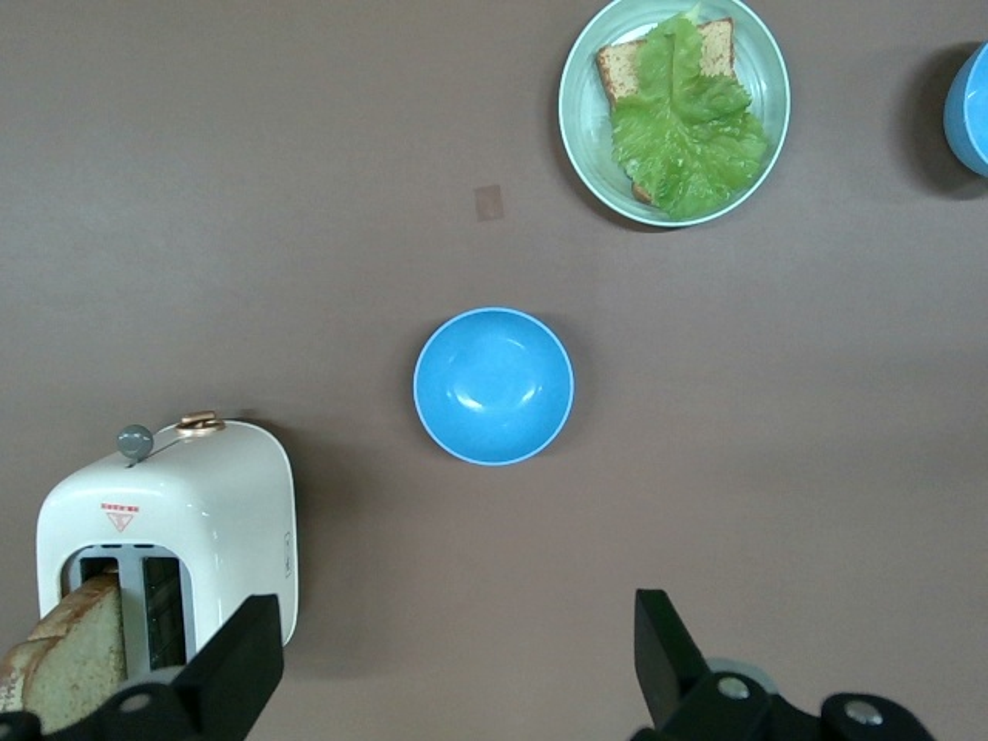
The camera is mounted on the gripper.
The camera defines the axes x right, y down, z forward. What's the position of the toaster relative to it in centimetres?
(-21.3, 9.3, 40.7)
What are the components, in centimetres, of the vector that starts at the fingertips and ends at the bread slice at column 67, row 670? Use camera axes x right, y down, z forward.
(-26.1, 12.2, 20.9)
